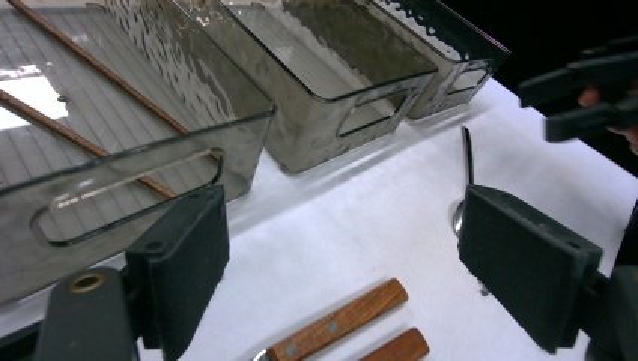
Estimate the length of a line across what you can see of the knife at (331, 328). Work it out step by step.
True size ≈ 1.3 cm
Edge pixels: (324, 316), (336, 338)
Size in pixels = √((336 - 324)² + (338 - 316)²) = 25 px
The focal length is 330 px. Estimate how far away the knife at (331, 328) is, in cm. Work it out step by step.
Depth = focal length × true size / size in pixels = 330 × 1.3 / 25 = 17.2 cm
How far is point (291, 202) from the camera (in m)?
0.239
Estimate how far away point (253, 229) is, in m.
0.214
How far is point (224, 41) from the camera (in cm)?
24.9
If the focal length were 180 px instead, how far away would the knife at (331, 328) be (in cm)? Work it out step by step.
Depth = focal length × true size / size in pixels = 180 × 1.3 / 25 = 9.4 cm
